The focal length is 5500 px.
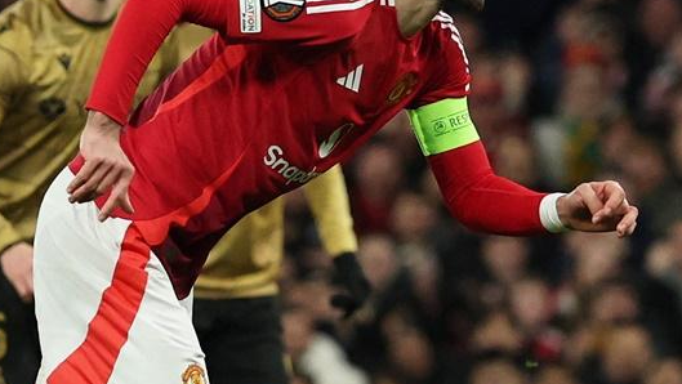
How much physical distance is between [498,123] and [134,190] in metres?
20.6

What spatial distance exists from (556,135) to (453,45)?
19.4m

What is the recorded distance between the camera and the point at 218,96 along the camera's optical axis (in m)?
14.2

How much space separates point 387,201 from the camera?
113ft

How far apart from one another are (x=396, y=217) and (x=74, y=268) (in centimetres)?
1967

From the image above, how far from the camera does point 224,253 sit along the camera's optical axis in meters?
20.2

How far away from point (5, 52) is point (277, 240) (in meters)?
1.72

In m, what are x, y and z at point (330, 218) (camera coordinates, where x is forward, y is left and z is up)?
(20.39, 0.04, -0.10)

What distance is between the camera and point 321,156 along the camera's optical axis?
14.5 m

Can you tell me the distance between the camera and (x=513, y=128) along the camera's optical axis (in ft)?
113

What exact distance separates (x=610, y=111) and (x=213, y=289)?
46.6ft

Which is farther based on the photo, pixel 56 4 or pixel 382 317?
pixel 382 317

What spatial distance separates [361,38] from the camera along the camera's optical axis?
46.2ft

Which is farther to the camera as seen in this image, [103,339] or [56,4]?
[56,4]

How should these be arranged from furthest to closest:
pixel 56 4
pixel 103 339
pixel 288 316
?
pixel 288 316 → pixel 56 4 → pixel 103 339

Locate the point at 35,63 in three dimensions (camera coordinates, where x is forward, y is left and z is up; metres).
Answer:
(19.29, 1.07, 0.45)

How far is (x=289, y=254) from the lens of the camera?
111 feet

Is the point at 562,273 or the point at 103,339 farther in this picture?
the point at 562,273

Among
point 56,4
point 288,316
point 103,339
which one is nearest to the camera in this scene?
point 103,339

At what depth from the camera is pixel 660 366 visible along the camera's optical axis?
96.2 ft

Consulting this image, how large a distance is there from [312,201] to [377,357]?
36.8ft

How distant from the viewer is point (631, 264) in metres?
32.9

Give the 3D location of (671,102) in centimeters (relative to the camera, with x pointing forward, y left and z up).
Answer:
(3345, -200, 54)
